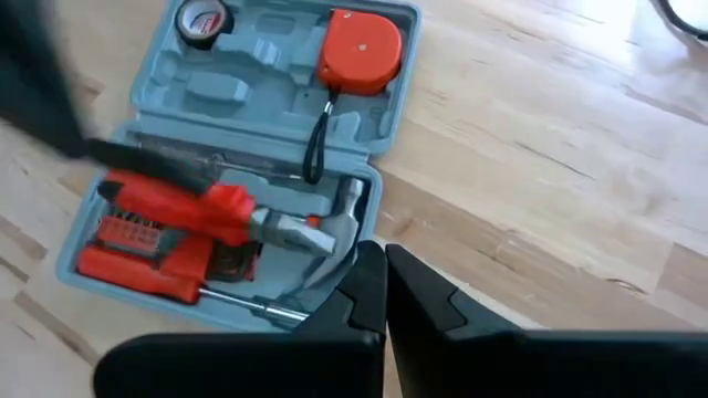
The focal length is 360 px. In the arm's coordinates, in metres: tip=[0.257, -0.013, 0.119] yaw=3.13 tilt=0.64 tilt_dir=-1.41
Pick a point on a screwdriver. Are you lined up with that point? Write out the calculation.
Screwdriver: pixel (122, 269)
Spot straight below the gripper: (396, 281)
Gap right in the picture ~ -0.176 m
Gap up in the picture ~ 0.007 m
Picture right, in the arm's axes = (cos(yaw), sin(yaw)) = (cos(3.13), sin(3.13)) = (-1.000, 0.012)
Picture up, in the arm's axes = (-sin(yaw), cos(yaw)) = (-0.012, -1.000)
Move = gap right * picture right + gap up * picture up = -0.176 * (-1.000, 0.012) + 0.007 * (-0.012, -1.000) = (0.176, -0.009) m
New position = tip + move = (0.257, -0.013) + (0.176, -0.009) = (0.433, -0.022) m
Length of the move = sqrt(0.176**2 + (-0.009)**2) = 0.176 m
Lined up (within 0.02 m)? 0.176 >= 0.02, so no
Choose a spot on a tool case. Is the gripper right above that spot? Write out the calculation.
Tool case: pixel (229, 100)
Spot straight below the gripper: (396, 281)
Gap right in the picture ~ -0.121 m
Gap up in the picture ~ 0.133 m
Picture right, in the arm's axes = (cos(yaw), sin(yaw)) = (cos(3.13), sin(3.13)) = (-1.000, 0.012)
Picture up, in the arm's axes = (-sin(yaw), cos(yaw)) = (-0.012, -1.000)
Move = gap right * picture right + gap up * picture up = -0.121 * (-1.000, 0.012) + 0.133 * (-0.012, -1.000) = (0.119, -0.134) m
New position = tip + move = (0.257, -0.013) + (0.119, -0.134) = (0.376, -0.147) m
Length of the move = sqrt(0.119**2 + (-0.134)**2) = 0.179 m
Lined up (within 0.02 m)? 0.179 >= 0.02, so no
